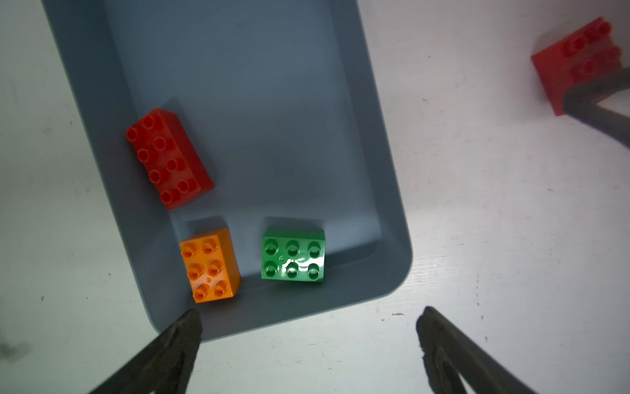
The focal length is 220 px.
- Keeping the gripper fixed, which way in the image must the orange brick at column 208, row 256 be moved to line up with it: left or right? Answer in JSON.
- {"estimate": "right"}
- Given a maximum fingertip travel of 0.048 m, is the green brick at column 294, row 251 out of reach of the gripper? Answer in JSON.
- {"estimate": true}
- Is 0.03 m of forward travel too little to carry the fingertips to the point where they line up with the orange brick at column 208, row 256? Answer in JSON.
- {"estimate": true}
